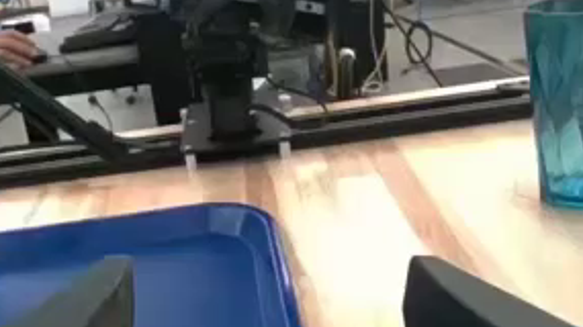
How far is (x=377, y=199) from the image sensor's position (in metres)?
0.620

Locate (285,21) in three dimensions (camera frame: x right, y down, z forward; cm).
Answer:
(-0.7, -12.3, 58.0)

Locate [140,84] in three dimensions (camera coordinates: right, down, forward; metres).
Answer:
(-0.283, -0.146, 1.214)

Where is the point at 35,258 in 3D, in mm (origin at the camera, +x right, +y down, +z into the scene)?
(-227, 84, 566)

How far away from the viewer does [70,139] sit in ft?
2.685

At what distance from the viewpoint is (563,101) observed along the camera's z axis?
533 mm

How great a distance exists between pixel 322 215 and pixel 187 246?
12.3 centimetres

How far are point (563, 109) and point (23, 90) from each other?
1.776ft

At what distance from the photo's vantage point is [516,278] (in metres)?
0.468

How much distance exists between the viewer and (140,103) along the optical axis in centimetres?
125.5

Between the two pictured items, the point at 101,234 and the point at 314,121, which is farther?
the point at 314,121

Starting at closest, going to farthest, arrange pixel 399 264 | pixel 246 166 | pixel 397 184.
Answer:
pixel 399 264 → pixel 397 184 → pixel 246 166

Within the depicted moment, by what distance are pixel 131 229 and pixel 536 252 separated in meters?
0.325

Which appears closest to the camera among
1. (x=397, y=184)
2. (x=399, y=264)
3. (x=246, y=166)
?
(x=399, y=264)

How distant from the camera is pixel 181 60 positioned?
1.171 metres

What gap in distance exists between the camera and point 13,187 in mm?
763

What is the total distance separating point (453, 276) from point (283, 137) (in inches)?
26.07

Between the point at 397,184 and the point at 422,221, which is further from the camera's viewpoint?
the point at 397,184

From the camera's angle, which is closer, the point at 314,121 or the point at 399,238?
the point at 399,238

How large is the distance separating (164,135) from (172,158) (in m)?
0.104

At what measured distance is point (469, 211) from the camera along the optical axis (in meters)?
0.576

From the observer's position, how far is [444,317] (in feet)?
0.308

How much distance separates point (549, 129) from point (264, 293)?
0.264 meters
